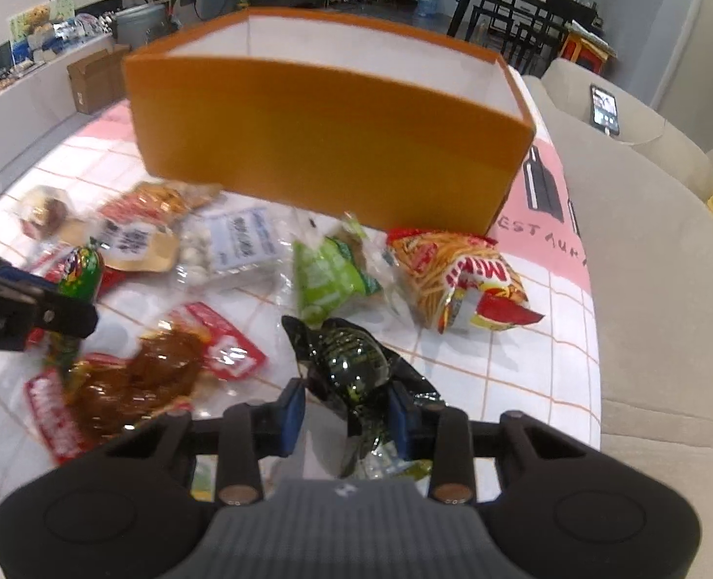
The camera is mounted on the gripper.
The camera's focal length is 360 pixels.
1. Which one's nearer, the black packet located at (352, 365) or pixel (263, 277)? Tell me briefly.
The black packet located at (352, 365), it seems.
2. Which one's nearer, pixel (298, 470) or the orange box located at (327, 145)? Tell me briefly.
Pixel (298, 470), it seems.
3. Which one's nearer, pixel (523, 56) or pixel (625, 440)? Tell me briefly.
Pixel (625, 440), it seems.
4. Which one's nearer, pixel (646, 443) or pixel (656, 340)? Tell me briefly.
Pixel (646, 443), it seems.
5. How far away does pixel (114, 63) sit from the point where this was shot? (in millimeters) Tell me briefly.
About 1106mm from the camera.
